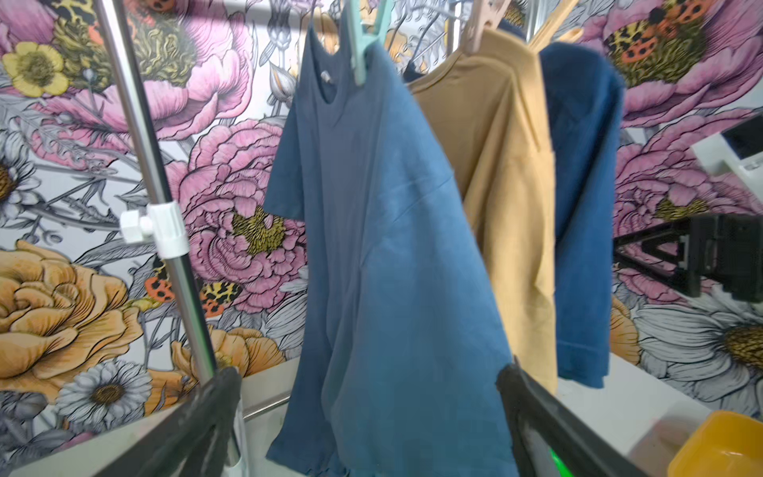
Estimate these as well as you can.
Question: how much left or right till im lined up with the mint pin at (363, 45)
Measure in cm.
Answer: Left: 0.7 cm

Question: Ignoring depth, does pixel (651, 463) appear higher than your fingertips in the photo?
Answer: Nope

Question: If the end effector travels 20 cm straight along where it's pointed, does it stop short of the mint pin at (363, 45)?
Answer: Nope

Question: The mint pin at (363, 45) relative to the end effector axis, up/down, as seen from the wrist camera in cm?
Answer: Up: 11.0 cm

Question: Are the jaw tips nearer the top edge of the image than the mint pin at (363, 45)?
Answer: Nope

